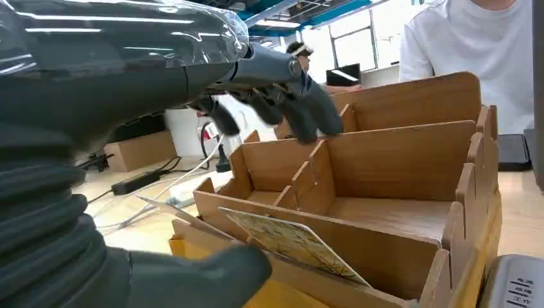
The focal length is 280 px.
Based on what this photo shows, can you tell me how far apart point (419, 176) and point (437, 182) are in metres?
0.011

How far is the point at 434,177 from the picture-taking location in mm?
182

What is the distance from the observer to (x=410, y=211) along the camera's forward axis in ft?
0.617

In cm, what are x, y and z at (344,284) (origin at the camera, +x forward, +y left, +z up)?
(10.9, -2.7, -5.1)

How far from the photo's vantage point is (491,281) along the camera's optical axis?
0.145 metres

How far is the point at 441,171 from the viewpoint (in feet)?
0.583

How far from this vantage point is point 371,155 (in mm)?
201

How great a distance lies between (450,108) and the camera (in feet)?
0.625

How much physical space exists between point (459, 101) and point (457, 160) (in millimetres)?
44

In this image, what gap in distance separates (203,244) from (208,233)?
0.018 m

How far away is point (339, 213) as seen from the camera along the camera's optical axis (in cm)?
21.3

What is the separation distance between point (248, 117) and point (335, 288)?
54.3 cm

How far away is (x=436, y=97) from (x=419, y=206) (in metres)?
0.078

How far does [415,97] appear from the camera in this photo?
7.98 inches

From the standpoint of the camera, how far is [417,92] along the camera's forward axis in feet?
0.656

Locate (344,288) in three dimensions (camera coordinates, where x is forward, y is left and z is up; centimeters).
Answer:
(11.0, -2.7, -5.3)

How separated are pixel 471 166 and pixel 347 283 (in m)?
0.079

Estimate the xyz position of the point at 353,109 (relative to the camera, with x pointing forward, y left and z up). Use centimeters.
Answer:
(23.8, -6.7, 4.0)
